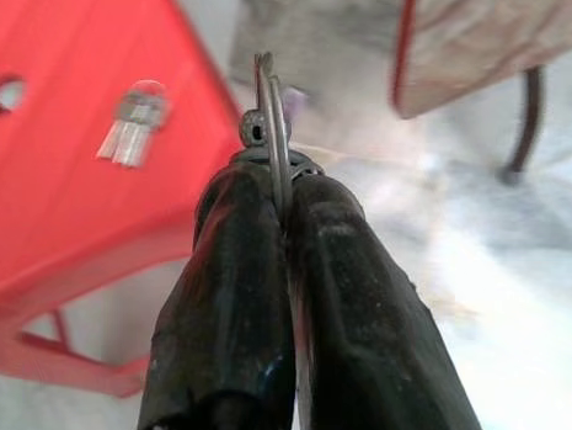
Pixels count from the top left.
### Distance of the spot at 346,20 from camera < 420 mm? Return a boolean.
false

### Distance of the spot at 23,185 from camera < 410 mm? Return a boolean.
true

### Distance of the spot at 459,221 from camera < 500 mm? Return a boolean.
false

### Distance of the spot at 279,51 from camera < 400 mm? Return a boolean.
false

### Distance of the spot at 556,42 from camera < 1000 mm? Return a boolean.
true

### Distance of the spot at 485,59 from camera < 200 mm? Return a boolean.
false

